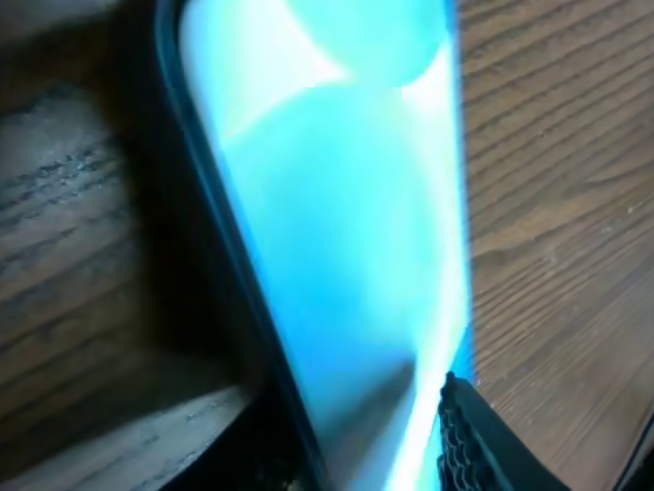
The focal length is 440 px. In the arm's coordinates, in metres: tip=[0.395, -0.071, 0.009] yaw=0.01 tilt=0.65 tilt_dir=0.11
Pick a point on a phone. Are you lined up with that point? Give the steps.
Phone: at (311, 89)
Going straight down, the gripper lands at: (341, 390)
Error right in the picture ≈ 0.000 m
Error up in the picture ≈ 0.063 m
Picture right, in the arm's axes = (cos(yaw), sin(yaw)) = (cos(0.01), sin(0.01)) = (1.000, 0.010)
Picture up, in the arm's axes = (-sin(yaw), cos(yaw)) = (-0.010, 1.000)
Move = error right × picture right + error up × picture up = 0.000 × (1.000, 0.010) + 0.063 × (-0.010, 1.000) = (-0.001, 0.063) m
Target = tip + move = (0.395, -0.071) + (-0.001, 0.063) = (0.394, -0.008) m
Length of the move = √((-0.001)² + 0.063²) = 0.063 m
Lined up (within 0.02 m)? 0.063 ≥ 0.02, so no
